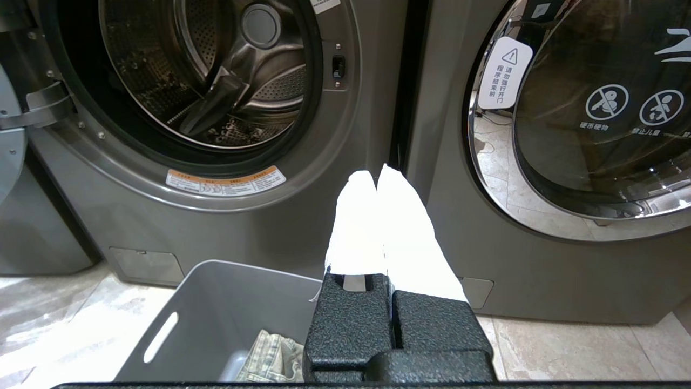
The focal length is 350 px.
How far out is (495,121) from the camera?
1.730 ft

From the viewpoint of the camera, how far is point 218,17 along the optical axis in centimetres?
101.2

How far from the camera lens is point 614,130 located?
0.527m

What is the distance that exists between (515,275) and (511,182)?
0.863 ft

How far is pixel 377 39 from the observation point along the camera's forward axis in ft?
1.657

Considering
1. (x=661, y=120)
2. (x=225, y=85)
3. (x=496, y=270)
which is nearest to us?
(x=661, y=120)

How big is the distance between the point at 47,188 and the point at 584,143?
42.04 inches

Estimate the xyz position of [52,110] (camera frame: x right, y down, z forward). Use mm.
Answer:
(-502, -139, 590)

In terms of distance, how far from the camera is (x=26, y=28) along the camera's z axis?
0.554m

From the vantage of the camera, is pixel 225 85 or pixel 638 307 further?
pixel 225 85

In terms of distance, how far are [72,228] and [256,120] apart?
0.572 m

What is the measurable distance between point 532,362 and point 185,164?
85.7 cm

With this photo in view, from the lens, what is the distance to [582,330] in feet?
2.708

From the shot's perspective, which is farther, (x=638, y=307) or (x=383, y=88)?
(x=638, y=307)

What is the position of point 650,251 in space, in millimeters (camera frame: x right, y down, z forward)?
(605, 119, 673)

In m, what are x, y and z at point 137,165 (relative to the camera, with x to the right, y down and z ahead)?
(-0.419, -0.053, 0.696)

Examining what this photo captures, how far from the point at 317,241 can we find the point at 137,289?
51.0cm

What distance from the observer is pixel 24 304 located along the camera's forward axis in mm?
844

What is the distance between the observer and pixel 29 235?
2.697 feet

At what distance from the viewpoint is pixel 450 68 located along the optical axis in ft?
1.649

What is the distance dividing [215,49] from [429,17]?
801 mm

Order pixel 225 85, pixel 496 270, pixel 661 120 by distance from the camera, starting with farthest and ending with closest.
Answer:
pixel 225 85
pixel 496 270
pixel 661 120

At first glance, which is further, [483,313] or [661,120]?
[483,313]
